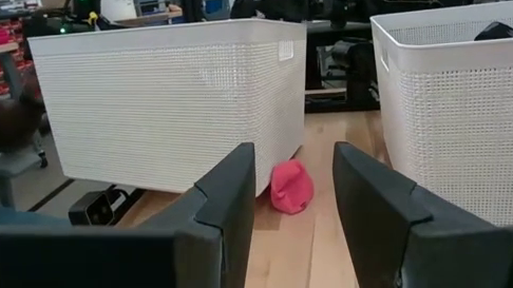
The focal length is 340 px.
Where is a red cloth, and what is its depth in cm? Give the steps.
Position in the image: (290, 178)
Opposite edges: (291, 159), (291, 213)
Apparent size = 213 - 159 = 54 px
Real size ≈ 7.3 cm
Distance from the camera = focal length × real size / apparent size = 340 × 7.3 / 54 = 46.0 cm
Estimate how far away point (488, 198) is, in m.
0.348
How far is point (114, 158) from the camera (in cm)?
47.8
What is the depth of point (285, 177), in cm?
46.7
